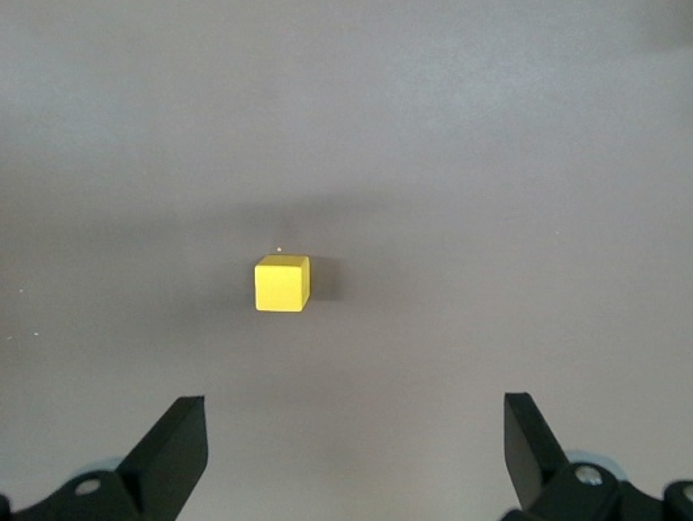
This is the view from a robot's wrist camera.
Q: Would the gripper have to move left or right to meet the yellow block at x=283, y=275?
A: left
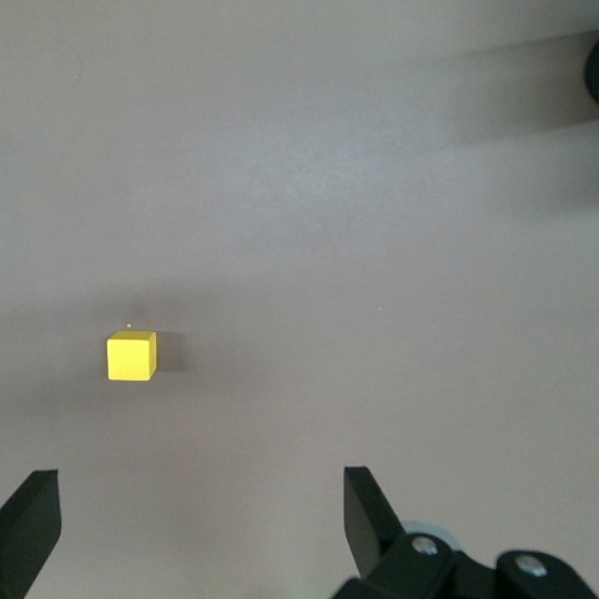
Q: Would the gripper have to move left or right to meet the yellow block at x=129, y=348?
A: left
